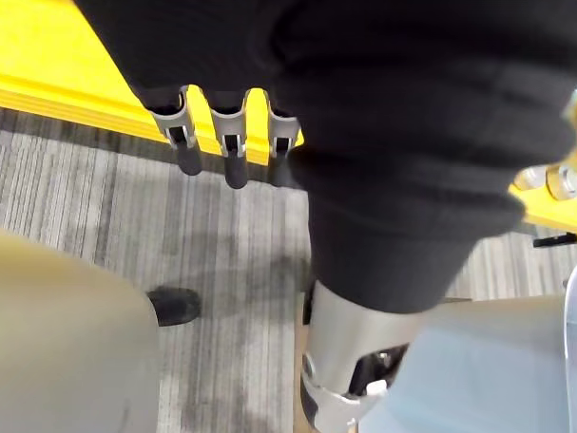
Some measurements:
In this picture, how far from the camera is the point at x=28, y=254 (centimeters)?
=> 14.0
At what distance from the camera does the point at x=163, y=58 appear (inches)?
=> 3.0
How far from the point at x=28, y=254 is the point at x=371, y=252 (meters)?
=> 0.163
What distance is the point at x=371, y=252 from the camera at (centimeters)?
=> 6.6
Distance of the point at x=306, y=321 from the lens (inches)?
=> 4.4
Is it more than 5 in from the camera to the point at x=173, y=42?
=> no
